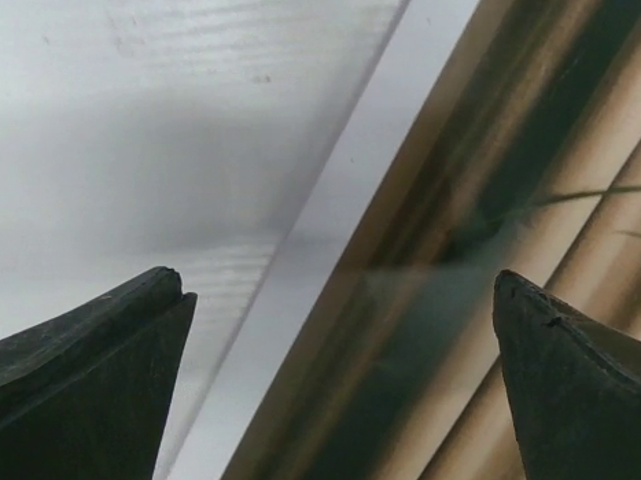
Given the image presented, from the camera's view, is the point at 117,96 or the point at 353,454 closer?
the point at 117,96

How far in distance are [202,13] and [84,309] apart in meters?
0.088

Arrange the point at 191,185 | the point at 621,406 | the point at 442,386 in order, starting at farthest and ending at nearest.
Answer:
the point at 442,386 > the point at 191,185 > the point at 621,406

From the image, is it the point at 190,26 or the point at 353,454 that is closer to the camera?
the point at 190,26

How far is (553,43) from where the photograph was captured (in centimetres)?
16.1

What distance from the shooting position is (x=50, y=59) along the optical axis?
0.544 feet

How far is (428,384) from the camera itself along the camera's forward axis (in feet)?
0.667

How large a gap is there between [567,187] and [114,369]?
136 millimetres

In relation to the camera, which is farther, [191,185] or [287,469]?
[287,469]

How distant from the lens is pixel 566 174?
175 mm

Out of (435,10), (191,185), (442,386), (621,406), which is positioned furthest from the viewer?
(442,386)

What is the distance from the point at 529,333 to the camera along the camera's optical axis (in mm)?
117

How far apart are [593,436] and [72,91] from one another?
0.155m

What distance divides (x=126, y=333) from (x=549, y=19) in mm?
135

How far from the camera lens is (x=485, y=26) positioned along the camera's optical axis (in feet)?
0.525

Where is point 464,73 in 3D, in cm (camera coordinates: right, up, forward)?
(4.1, 4.7, 16.5)

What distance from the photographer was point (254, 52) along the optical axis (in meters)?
0.164

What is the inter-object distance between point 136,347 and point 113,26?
3.63 inches

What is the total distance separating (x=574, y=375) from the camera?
91 mm

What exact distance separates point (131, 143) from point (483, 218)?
107 millimetres

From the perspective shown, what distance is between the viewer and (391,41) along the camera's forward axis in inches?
6.38

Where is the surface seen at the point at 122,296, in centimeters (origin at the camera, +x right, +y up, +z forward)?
(-4.0, -1.1, 12.3)

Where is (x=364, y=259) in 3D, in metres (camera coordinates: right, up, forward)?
(0.014, -0.006, 0.186)
